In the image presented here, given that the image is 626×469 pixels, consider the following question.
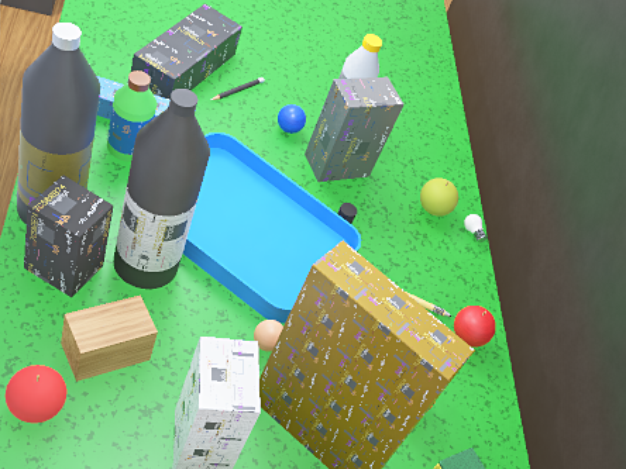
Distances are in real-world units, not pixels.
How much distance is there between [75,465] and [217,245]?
38.2 cm

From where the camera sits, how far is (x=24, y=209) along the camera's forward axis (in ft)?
3.891

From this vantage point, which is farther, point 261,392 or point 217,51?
point 217,51

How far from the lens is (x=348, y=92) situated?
4.314 feet

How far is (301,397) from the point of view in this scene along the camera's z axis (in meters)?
1.056

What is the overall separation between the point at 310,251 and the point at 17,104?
5.231 feet

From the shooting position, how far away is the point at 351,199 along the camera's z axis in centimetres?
141.3

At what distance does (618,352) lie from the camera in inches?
46.53

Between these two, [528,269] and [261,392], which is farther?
[528,269]

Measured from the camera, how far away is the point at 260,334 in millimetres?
1157

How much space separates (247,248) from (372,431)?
38.8cm

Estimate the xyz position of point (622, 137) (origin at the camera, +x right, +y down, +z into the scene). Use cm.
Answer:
(45.5, -14.4, 126.5)

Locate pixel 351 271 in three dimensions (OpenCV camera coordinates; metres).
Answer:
(0.041, 0.039, 0.928)

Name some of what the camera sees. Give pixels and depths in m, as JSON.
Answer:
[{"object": "box", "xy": [216, 407], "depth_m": 0.917}]

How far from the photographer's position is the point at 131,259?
3.782ft

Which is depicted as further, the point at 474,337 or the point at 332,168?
the point at 332,168

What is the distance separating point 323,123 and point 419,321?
0.542 meters

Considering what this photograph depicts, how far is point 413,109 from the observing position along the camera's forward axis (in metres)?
1.608
